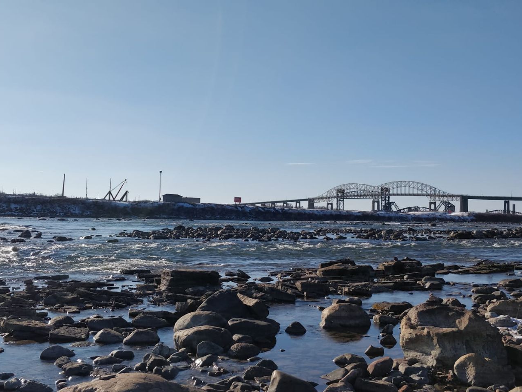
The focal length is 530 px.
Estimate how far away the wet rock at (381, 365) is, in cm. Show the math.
Endpoints: (366, 368), (392, 368)
Real size ≈ 35.1 cm
Size in the image = 392 - 366 = 26 px
Depth = focal length · real size / size in the image = 530 · 35.1 / 26 = 715.5 cm
